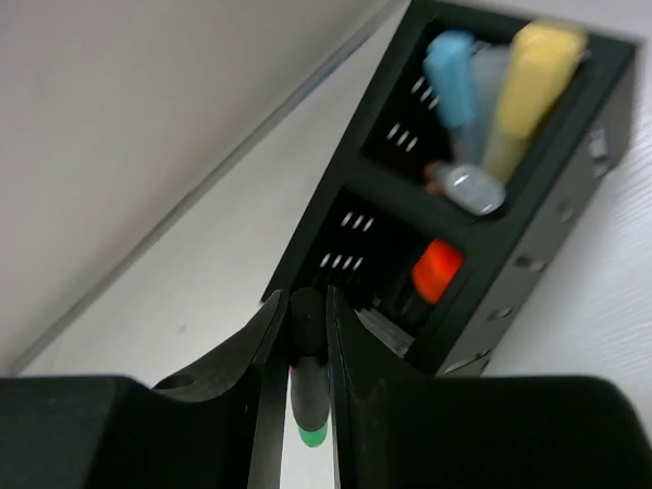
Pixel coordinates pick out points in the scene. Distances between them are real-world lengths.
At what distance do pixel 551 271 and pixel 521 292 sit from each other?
2.24 inches

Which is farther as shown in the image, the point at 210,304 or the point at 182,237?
the point at 182,237

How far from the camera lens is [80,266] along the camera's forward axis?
562mm

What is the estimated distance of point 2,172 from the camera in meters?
0.382

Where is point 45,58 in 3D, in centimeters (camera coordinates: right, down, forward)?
(-20.6, -13.6, 31.0)

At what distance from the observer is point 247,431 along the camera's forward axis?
65 millimetres

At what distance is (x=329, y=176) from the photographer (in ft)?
0.761

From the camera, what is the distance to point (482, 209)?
0.177 meters

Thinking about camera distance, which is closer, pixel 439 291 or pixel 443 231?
pixel 443 231

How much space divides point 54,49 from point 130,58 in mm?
51

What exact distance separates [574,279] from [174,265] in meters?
0.413

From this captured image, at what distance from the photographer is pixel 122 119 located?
1.266 ft

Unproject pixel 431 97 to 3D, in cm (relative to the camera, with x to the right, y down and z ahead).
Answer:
(6.0, -8.3, 24.3)

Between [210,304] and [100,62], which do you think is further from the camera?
[210,304]

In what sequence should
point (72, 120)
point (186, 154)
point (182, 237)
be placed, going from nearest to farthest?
point (72, 120) < point (186, 154) < point (182, 237)

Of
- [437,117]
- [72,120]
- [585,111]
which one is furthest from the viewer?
[72,120]

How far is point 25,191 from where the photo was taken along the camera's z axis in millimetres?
412

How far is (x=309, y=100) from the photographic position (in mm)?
416

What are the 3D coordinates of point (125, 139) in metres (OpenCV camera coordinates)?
(-0.192, -0.100, 0.409)

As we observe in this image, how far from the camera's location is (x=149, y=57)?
34.4cm

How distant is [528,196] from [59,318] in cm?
70.7

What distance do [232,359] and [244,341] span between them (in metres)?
0.010

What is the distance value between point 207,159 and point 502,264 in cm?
38.2
